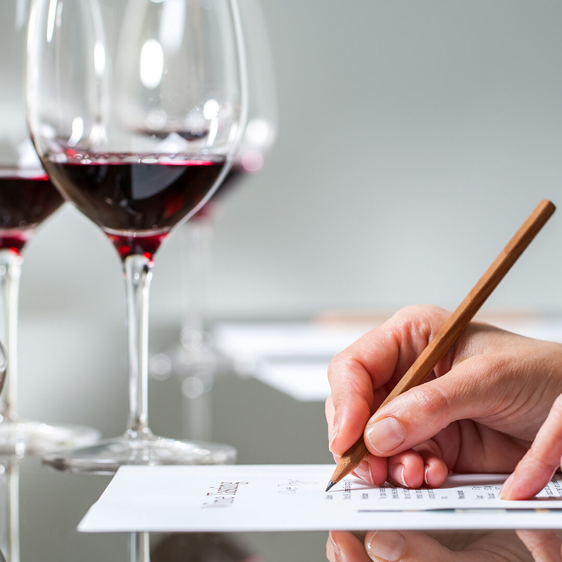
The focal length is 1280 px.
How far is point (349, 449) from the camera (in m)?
0.490
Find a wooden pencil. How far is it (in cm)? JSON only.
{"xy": [454, 325], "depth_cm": 50.7}
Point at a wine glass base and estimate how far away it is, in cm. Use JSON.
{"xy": [139, 455], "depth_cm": 56.9}
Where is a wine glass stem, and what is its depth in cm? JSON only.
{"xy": [137, 343], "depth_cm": 57.7}
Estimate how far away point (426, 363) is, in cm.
50.5
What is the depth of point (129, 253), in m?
0.598
